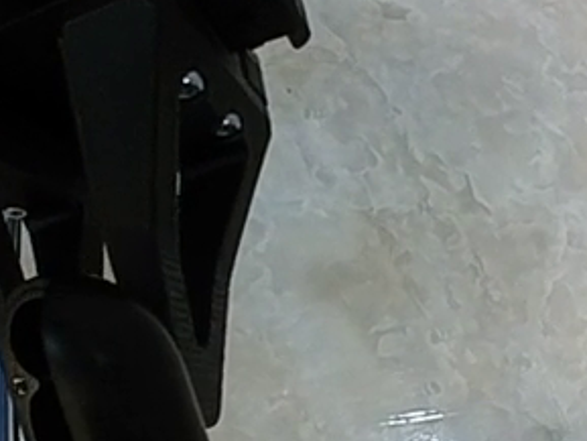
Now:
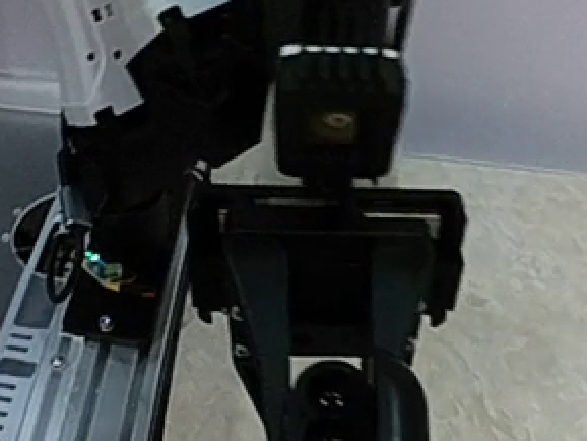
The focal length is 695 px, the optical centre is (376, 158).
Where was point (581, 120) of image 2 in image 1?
out of view
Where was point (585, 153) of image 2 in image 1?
out of view
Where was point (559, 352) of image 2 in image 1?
[504, 70]
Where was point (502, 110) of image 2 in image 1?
out of view
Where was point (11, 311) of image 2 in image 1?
out of view
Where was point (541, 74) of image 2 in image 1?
out of view
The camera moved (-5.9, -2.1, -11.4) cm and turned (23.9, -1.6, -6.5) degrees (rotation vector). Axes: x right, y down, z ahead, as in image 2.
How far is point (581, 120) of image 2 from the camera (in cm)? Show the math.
Match in image 1: out of view, so can't triangulate
Depth by eye ~ 75.0 cm
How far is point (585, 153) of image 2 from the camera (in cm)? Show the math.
Match in image 1: out of view, so can't triangulate
Depth by eye ~ 78.0 cm
